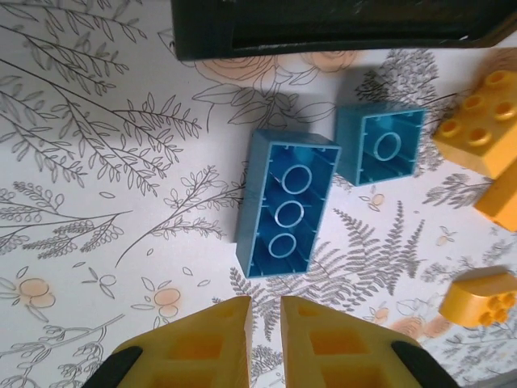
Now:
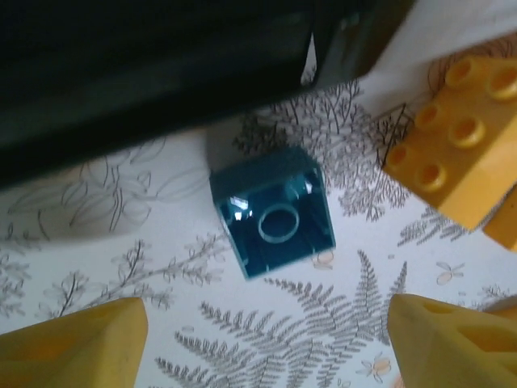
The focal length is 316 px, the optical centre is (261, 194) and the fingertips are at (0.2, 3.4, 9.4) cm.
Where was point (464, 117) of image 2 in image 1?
[502, 102]
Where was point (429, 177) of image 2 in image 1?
[476, 136]
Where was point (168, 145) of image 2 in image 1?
[317, 78]
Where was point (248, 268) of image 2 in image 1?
[361, 175]
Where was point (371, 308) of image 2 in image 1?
[391, 255]
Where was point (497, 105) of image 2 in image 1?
out of view
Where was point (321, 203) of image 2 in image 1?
[417, 137]
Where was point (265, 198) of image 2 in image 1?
[385, 125]
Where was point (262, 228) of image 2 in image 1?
[378, 146]
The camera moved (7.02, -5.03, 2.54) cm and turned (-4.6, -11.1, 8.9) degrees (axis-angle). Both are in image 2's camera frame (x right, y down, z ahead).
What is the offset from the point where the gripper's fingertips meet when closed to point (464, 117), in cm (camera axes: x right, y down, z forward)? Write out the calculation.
Same point in image 1: (502, 102)
Lens distortion: small
Without the rotation = (502, 102) rotated by (4.6, 11.1, -8.9) degrees = (604, 2)
Parallax in x = 604 - 464 = 140 px
Pixels from centre = 604 - 261 = 343 px
Depth = (focal length × move right - pixels from centre × move ahead) / parallax = (316 × 7.02 - 343 × 2.54) / 140 = (2218.32 - 871.22) / 140 = 1347.1 / 140 = 9.6 cm
Right of the camera = (x - centre x) × depth / focal length = (464 - 261) × 9.6 / 316 = 6.2 cm
Down from the camera = (y - centre y) × depth / focal length = (117 - 194) × 9.6 / 316 = -2.3 cm
From the fingertips = (right, down, depth) - fingertips = (6.2, -2.3, 9.6) - (0.2, 3.4, 9.4) = (6.0, -5.7, 0.2) cm
Would closing now pinch that exact spot? no
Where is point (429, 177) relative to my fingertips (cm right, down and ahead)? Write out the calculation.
Same point in image 1: (476, 136)
Lens distortion: small
Without the rotation = (476, 136) rotated by (4.6, 11.1, -8.9) degrees = (571, 52)
Parallax in x = 571 - 429 = 142 px
Pixels from centre = 571 - 261 = 310 px
Depth = (focal length × move right - pixels from centre × move ahead) / parallax = (316 × 7.02 - 310 × 2.54) / 142 = (2218.32 - 787.4) / 142 = 1430.92 / 142 = 10.1 cm
Right of the camera = (x - centre x) × depth / focal length = (429 - 261) × 10.1 / 316 = 5.4 cm
Down from the camera = (y - centre y) × depth / focal length = (177 - 194) × 10.1 / 316 = -0.5 cm
From the fingertips = (right, down, depth) - fingertips = (5.4, -0.5, 10.1) - (0.2, 3.4, 9.4) = (5.2, -3.9, 0.7) cm
Would closing now pinch that exact spot? no
